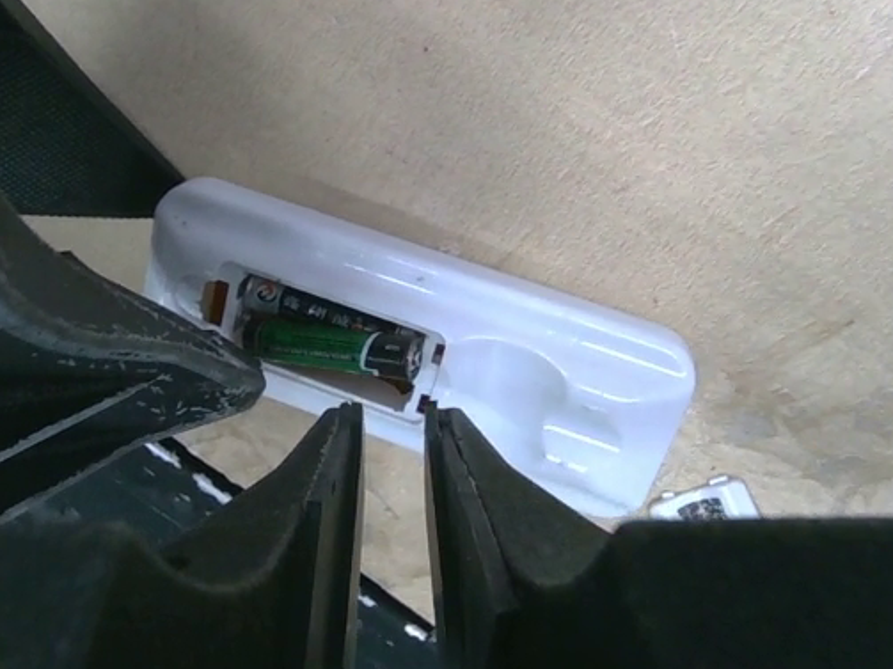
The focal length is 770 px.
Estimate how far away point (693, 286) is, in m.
0.176
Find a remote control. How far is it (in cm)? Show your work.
Pixel: (563, 373)
Opposite edges: (149, 243), (672, 439)
Apparent size = sqrt((672 - 149)^2 + (439 - 243)^2) = 559 px
True size: about 13.0 cm
Depth = focal length * true size / apparent size = 770 * 13.0 / 559 = 17.9 cm
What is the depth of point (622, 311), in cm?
17.3
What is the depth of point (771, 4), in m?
0.155
